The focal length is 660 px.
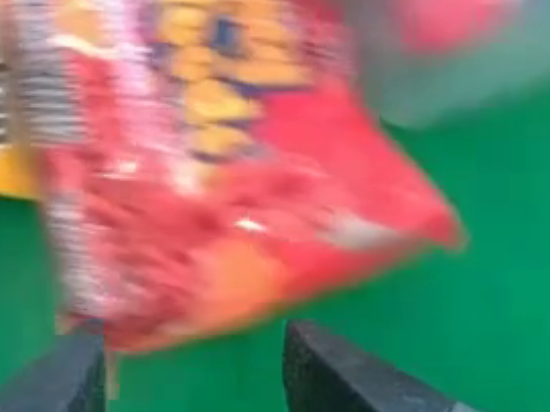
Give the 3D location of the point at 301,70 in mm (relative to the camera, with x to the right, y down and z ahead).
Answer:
(7, -40, 202)

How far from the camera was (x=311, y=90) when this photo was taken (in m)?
0.202

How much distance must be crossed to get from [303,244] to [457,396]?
7.1 centimetres

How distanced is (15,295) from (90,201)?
0.180 feet

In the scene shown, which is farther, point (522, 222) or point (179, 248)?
point (522, 222)

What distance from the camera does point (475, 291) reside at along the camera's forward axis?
223 mm

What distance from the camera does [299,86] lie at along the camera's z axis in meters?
0.201

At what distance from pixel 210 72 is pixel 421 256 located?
0.090m

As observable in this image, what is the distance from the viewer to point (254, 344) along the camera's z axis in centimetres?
21.2

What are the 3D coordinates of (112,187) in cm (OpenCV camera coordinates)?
(-4.6, -0.5, 18.4)

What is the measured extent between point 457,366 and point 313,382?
0.133m

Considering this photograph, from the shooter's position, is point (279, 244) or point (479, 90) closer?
point (279, 244)

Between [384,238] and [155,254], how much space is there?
6.4 cm

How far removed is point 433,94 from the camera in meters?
0.232

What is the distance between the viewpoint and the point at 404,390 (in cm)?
8.2

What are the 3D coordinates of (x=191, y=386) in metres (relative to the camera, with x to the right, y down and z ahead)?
(-0.026, 0.057, 0.207)

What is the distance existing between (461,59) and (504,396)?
106 mm

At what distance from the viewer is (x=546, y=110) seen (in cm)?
24.2

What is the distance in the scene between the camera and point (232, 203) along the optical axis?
188 millimetres

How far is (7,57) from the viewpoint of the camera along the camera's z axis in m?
0.194
